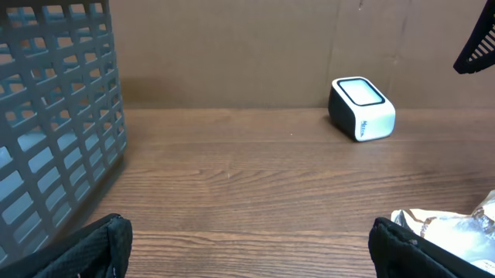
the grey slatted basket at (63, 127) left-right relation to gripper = left
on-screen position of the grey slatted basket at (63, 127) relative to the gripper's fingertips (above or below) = above
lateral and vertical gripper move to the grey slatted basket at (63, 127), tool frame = left: 7.3 inches / down: 1.0 inches
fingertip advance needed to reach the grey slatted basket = 6.2 inches
